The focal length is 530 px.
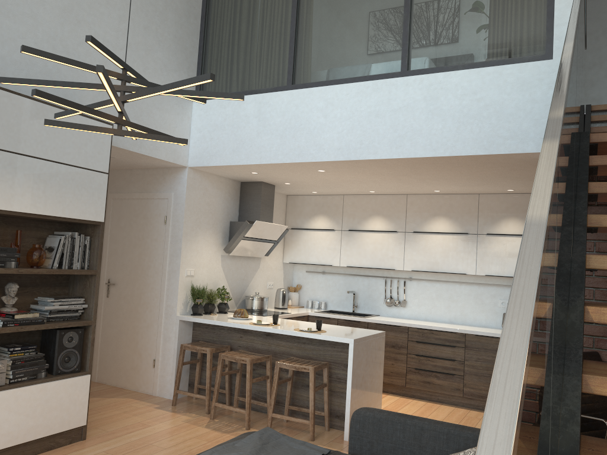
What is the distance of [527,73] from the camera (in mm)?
4001

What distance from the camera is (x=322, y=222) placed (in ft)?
23.1

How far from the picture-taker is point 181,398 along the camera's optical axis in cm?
542

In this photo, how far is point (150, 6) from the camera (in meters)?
5.01

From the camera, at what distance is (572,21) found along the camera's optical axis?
163 cm

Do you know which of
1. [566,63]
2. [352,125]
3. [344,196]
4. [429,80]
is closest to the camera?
[566,63]

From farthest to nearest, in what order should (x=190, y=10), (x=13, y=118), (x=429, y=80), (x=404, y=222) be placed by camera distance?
(x=404, y=222) → (x=190, y=10) → (x=429, y=80) → (x=13, y=118)

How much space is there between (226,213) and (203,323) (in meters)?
1.33

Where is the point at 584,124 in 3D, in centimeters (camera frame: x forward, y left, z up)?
(467, -250, 92)

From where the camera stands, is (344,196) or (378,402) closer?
(378,402)

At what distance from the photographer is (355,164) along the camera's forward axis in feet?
15.8

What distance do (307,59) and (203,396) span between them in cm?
334

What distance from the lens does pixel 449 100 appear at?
426 centimetres

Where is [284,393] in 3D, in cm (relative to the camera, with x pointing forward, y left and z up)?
(500, 18, -157)

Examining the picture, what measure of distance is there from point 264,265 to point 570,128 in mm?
5593

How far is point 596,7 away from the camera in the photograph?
7.53 m

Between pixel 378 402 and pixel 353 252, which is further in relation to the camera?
pixel 353 252

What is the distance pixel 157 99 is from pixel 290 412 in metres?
3.25

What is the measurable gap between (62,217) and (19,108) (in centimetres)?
81

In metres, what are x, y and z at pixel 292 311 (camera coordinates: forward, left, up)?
(6.67, 0.14, -1.06)

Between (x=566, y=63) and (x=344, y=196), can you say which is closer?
(x=566, y=63)

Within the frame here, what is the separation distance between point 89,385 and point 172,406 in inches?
48.7

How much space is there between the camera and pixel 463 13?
432cm
